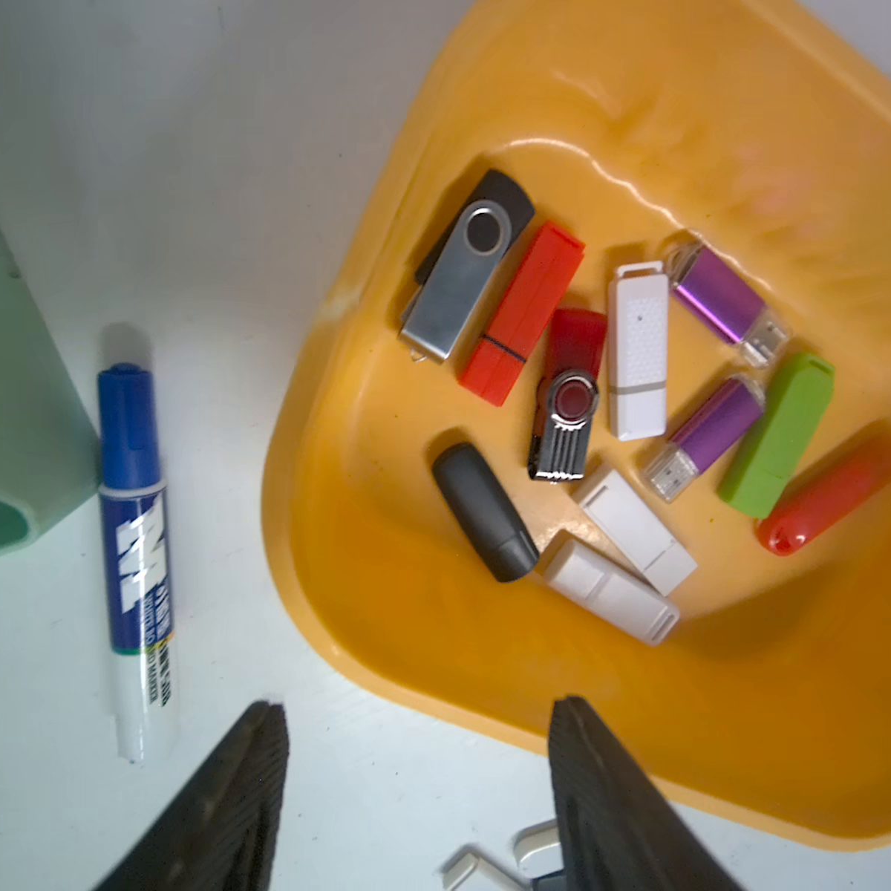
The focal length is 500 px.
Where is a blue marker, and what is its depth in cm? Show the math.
Pixel: (131, 493)
Edges: (125, 363), (148, 757)
Size in the image = sqrt((148 - 125)**2 + (757 - 363)**2) = 395 px
Real size ~ 12.4 cm
Depth = focal length * real size / size in the image = 500 * 12.4 / 395 = 15.7 cm
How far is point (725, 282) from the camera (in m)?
0.158
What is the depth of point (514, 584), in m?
0.180
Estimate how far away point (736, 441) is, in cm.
18.3
